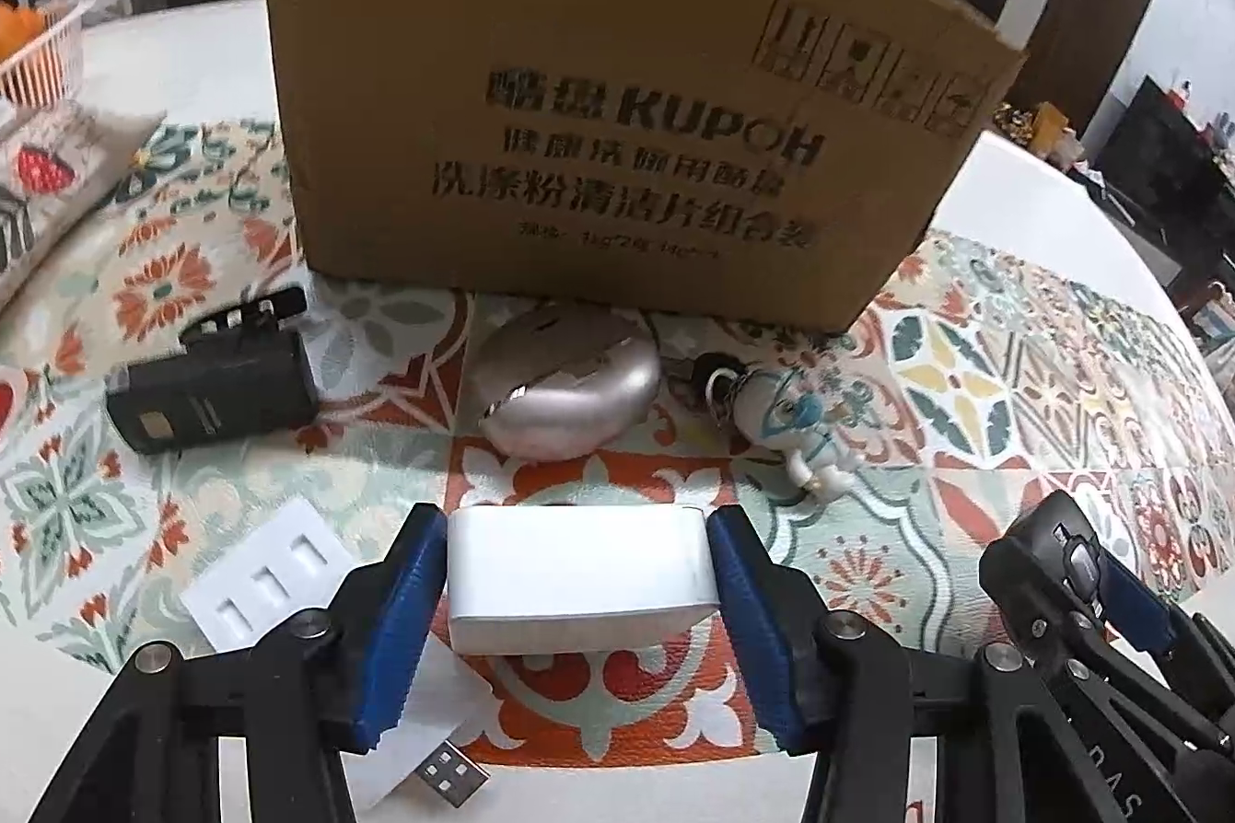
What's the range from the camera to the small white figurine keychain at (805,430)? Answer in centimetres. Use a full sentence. Looking through the camera, the small white figurine keychain at (805,430) is about 17.3 cm away.
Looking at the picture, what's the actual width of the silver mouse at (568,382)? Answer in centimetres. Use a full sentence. The breadth of the silver mouse at (568,382) is about 5.9 cm.
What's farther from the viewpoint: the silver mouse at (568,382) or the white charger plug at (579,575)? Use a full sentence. Comparing how far the silver mouse at (568,382) and the white charger plug at (579,575) are from the camera, the farther is the silver mouse.
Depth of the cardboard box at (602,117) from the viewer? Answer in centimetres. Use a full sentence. The estimated depth of the cardboard box at (602,117) from the camera is 14.8 cm.
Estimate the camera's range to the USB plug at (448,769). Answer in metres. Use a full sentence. The distance from the camera to the USB plug at (448,769) is 0.105 m.
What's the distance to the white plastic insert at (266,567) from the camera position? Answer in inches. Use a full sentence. The white plastic insert at (266,567) has a depth from the camera of 4.9 in.
